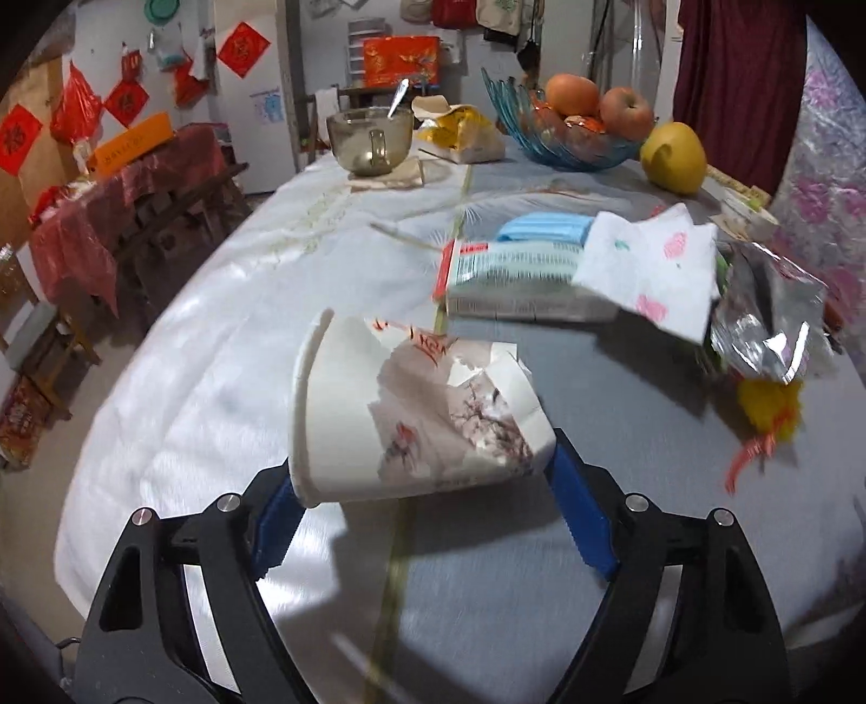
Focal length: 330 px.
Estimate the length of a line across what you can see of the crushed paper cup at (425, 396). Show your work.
Actual span ≈ 7.1 cm
Opposite edges: (293, 411), (531, 385)
Span in the image = √((531 - 293)² + (411 - 385)²) = 239 px
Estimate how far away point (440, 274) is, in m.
0.197
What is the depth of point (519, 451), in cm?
8.6
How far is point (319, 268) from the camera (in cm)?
23.1
